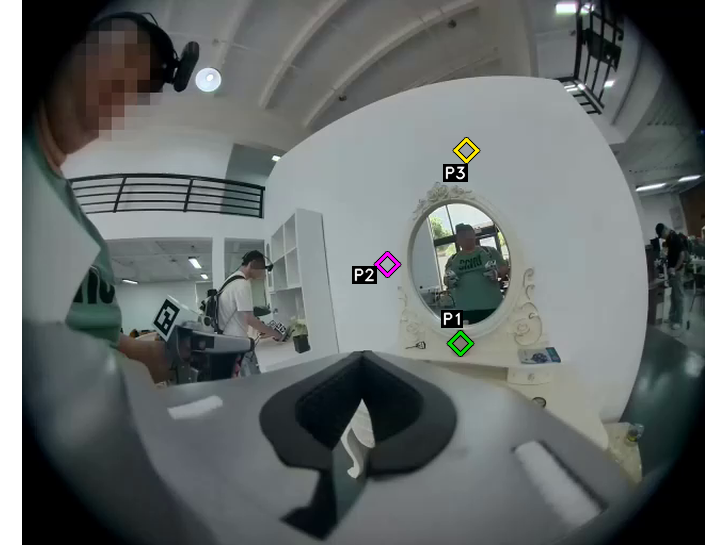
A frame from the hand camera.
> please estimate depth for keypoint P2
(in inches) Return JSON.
{"value_in": 37.4}
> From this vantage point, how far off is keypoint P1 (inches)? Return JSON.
{"value_in": 23.6}
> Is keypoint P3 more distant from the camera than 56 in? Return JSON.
{"value": false}
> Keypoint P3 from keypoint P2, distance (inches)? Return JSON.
{"value_in": 28.7}
